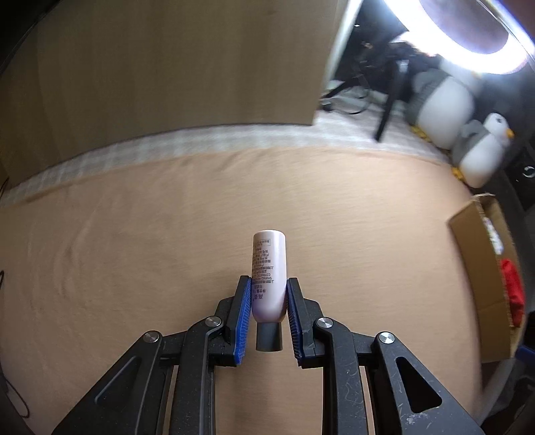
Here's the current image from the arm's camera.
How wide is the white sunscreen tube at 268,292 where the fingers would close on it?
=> 1.8 cm
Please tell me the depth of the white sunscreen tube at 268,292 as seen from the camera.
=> 10.3 cm
